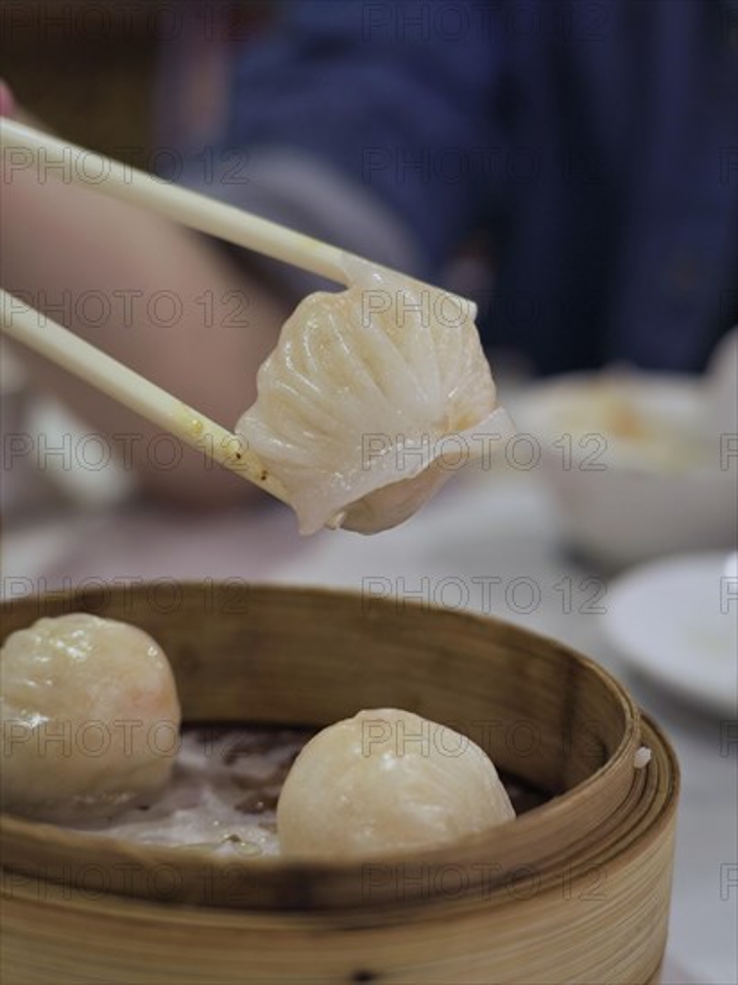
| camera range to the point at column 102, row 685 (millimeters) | 344 |
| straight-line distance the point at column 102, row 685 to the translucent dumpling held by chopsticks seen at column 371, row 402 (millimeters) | 71 |
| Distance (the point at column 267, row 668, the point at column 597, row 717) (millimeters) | 79 |
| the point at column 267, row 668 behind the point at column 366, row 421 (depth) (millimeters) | 60 |
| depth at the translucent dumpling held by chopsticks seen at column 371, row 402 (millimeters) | 327 |
